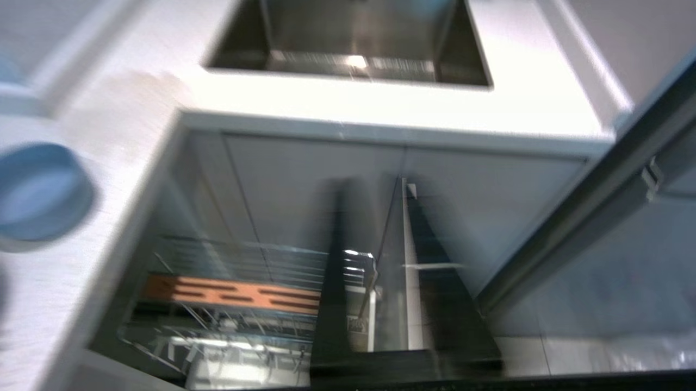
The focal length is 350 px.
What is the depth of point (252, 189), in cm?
72.1
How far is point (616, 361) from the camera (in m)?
1.07
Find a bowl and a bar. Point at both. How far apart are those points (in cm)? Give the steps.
Bowl: at (37, 193), depth ≈ 39.7 cm
Bar: at (233, 290), depth ≈ 65.2 cm
Gap across the image ≈ 22.5 cm
Depth gap = 65.2 - 39.7 = 25.5 cm
Straight-line distance = √(gap across the image² + depth gap²) = √(22.5² + 25.5²) = 34.0 cm
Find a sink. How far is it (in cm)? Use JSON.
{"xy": [353, 43], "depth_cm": 100.0}
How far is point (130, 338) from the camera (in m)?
0.62
